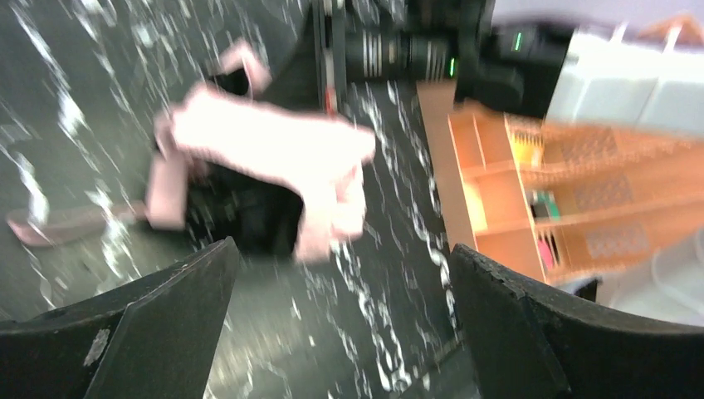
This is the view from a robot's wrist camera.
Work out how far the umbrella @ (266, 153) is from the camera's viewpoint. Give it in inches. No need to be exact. ~9 inches.
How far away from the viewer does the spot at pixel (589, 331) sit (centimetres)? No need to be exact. ~6 centimetres.
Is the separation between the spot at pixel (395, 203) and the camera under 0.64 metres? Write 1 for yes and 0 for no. 1
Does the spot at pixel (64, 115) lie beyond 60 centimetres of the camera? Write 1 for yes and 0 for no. 0
